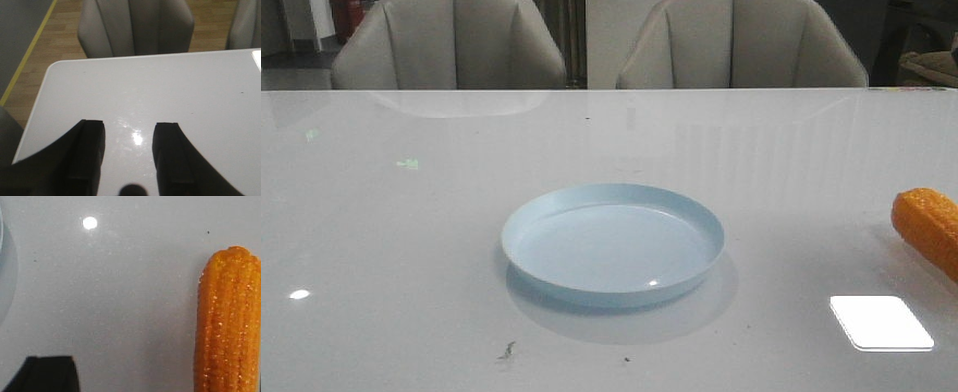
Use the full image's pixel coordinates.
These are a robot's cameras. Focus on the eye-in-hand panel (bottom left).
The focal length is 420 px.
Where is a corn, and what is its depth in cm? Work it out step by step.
Location: (229, 347)
Edge pixels: (195, 348), (260, 354)
Size in the image = sqrt((260 - 195)^2 + (354 - 348)^2) = 65 px
Real size: about 4.2 cm
Depth = focal length * real size / size in the image = 420 * 4.2 / 65 = 27.1 cm
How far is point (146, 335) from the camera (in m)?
0.312
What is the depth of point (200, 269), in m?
0.335
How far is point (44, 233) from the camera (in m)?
0.347
